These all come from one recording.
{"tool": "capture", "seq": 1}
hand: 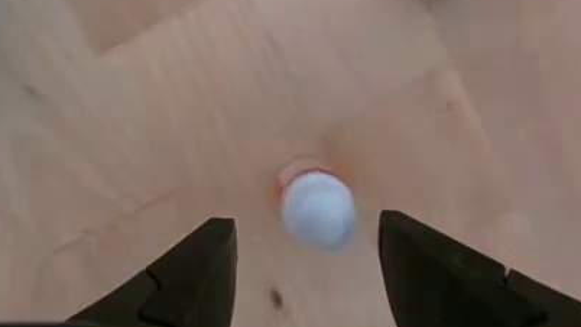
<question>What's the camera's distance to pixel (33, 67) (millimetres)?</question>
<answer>About 134 mm.</answer>
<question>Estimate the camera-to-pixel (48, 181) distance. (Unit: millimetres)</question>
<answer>About 138 mm.</answer>
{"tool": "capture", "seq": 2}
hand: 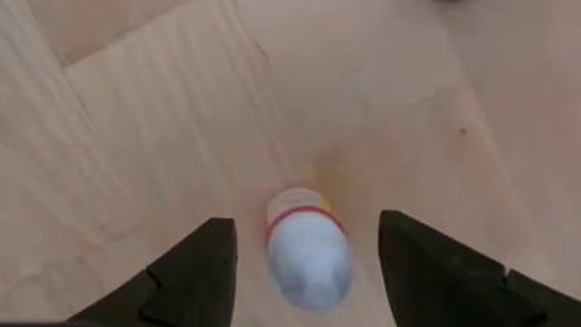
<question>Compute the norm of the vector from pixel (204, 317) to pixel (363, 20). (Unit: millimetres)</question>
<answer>About 84 mm.</answer>
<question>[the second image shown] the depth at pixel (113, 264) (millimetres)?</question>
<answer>About 125 mm.</answer>
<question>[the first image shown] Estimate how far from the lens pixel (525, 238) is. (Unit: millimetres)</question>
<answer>About 150 mm.</answer>
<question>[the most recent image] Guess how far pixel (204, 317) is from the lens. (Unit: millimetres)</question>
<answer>About 72 mm.</answer>
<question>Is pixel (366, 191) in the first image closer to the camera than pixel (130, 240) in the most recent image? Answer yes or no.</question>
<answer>No.</answer>
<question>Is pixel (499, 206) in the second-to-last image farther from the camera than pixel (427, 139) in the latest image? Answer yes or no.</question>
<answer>Yes.</answer>
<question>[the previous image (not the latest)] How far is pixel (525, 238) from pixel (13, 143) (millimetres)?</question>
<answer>About 160 mm.</answer>
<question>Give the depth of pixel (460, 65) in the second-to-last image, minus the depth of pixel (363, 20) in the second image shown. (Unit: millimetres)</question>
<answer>22 mm.</answer>
